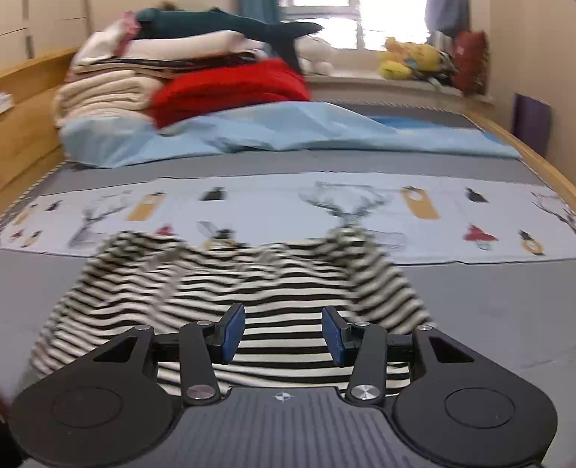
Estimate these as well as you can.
<question>Tell me by how much the red cushion at pixel column 226, row 92 is farther from the camera than the grey mattress at pixel column 492, row 312. Roughly is fine.</question>
<answer>around 518 millimetres</answer>
<question>How far is the spot at column 451, row 149 from where the picture was taken? Roughly is fine.</question>
<answer>around 759 millimetres</answer>
<question>How far do you reckon the grey mattress at pixel column 492, row 312 is from the red cushion at pixel column 226, row 92? Roughly is fine.</question>
<answer>around 917 millimetres</answer>
<question>For this photo, is the spot at column 415, row 256 or the spot at column 433, row 30 closer to the camera?</question>
<answer>the spot at column 415, row 256</answer>
<question>Tell me the distance from the viewpoint to the spot at column 367, row 140. Roughly is fine.</question>
<answer>around 773 millimetres</answer>
<question>Which one is less deep in the scene, the spot at column 435, row 362 or the spot at column 149, row 217?</question>
<answer>the spot at column 435, row 362</answer>
<question>Report the depth value at the spot at column 434, row 237. Roughly is fine.</question>
<answer>around 451 millimetres</answer>
